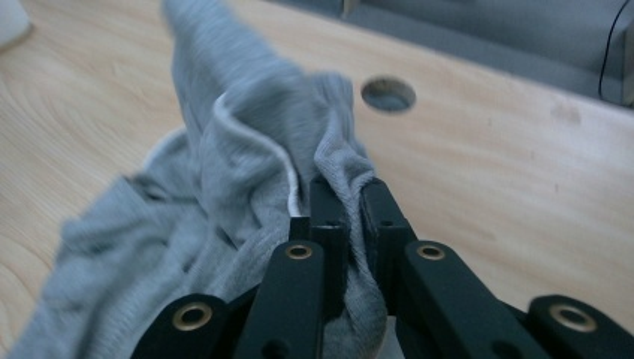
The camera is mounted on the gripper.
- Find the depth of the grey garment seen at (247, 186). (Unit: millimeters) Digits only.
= 137
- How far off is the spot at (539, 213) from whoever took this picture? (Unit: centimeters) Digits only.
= 22.7
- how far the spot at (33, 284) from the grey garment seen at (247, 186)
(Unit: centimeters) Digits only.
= 16.2
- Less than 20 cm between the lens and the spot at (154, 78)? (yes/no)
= no
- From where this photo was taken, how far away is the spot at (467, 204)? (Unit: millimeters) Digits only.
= 230
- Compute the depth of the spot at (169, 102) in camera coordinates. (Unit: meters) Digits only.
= 0.282
